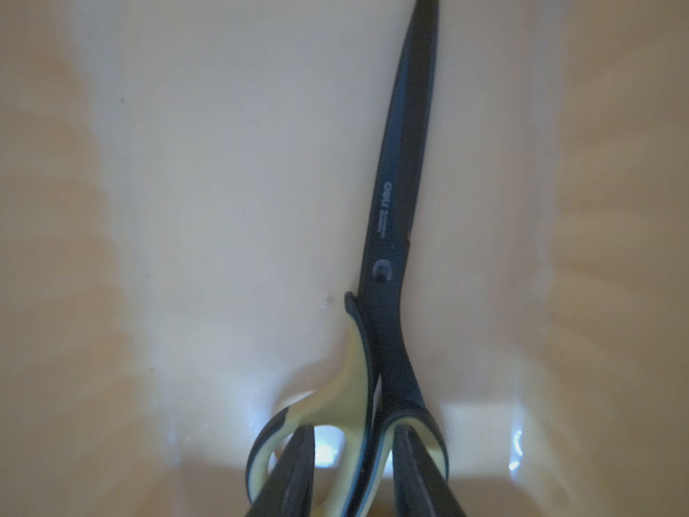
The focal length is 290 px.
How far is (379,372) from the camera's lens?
0.318 ft

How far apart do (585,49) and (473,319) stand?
0.079 m

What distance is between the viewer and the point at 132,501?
0.106 meters

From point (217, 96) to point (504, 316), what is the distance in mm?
114

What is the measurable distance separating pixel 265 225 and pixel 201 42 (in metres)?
0.055

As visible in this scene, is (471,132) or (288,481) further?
(471,132)

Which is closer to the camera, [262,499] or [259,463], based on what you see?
[262,499]

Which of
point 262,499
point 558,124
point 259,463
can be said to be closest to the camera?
point 262,499

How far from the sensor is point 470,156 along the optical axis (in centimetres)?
8.9

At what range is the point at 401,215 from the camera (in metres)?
0.090

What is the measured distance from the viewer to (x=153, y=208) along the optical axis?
104mm

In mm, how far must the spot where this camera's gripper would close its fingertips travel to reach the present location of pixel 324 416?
12

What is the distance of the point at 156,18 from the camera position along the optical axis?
0.094 meters

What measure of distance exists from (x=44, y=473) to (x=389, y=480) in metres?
0.109

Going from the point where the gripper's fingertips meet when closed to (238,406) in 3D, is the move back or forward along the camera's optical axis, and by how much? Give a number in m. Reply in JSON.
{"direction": "forward", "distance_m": 0.018}

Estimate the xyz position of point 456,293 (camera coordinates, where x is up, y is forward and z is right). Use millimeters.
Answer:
(-11, 95, 37)

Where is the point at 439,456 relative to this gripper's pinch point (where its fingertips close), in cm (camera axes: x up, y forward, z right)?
(-1.1, 0.6, 3.0)

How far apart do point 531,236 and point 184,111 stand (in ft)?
0.383

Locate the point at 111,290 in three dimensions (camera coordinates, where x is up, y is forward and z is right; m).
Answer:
(-0.011, 0.105, -0.082)

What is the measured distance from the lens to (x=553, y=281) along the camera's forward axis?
0.091 m

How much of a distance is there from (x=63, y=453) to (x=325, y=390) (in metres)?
0.082

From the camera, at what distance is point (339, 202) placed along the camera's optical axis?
0.314 feet

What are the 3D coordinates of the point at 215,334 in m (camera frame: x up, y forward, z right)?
(-0.027, 0.108, -0.047)

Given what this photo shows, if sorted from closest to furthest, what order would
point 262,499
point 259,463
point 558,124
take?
point 262,499, point 558,124, point 259,463

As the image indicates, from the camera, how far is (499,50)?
8.3cm

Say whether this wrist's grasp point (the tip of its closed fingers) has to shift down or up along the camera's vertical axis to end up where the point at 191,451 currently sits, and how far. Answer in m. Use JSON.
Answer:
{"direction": "down", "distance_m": 0.018}

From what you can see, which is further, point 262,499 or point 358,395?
point 358,395
